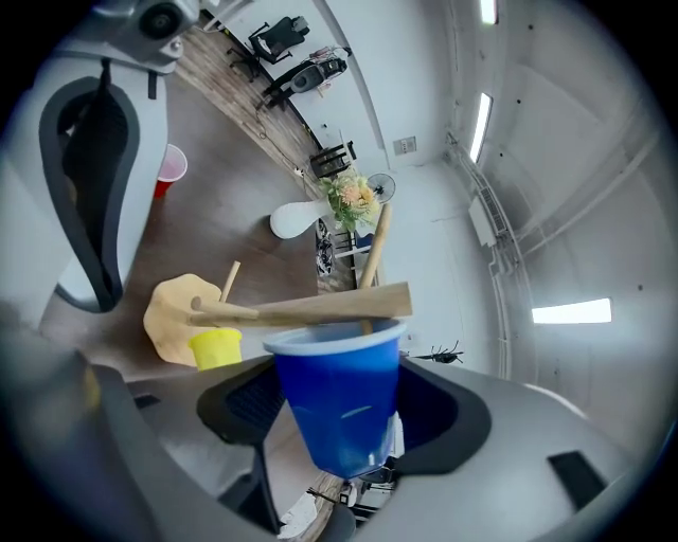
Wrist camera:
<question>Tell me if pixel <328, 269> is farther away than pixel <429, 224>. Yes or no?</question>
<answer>no</answer>
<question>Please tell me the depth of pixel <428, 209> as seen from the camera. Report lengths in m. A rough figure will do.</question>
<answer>about 3.1 m</answer>
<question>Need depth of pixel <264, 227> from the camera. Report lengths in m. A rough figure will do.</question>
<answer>about 0.4 m</answer>
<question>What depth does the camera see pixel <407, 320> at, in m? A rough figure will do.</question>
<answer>about 2.8 m</answer>
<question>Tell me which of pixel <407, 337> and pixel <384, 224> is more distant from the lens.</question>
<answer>pixel <407, 337></answer>
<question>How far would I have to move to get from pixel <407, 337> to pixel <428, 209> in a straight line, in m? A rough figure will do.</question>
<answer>about 2.8 m</answer>
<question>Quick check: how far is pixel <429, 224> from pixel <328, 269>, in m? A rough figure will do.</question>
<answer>about 2.4 m</answer>
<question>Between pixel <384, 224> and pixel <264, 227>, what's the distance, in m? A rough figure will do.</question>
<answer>about 0.4 m</answer>
